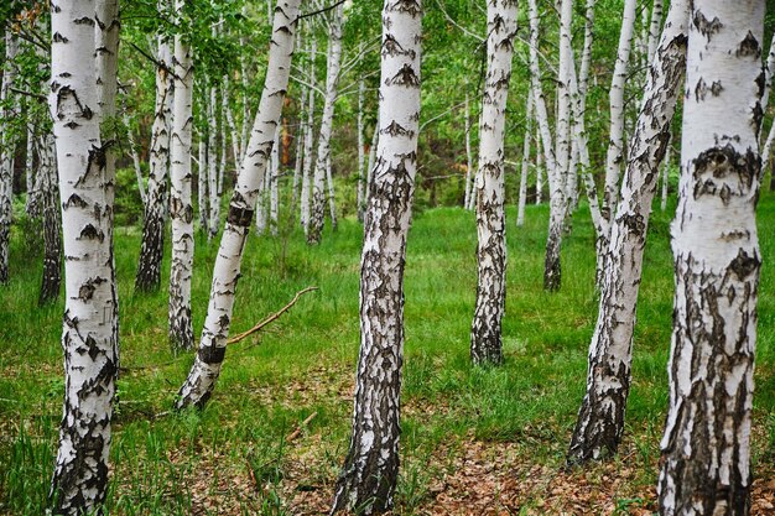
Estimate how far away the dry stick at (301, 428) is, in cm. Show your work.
Edges: (287, 441), (317, 412)
Physical span ≈ 35.5 cm
Span in pixels = √((317 − 287)² + (441 − 412)²) = 42 px
Focal length ≈ 620 px
Distance = focal length × physical span ÷ span in pixels = 620 × 35.5 ÷ 42 = 524.0 cm
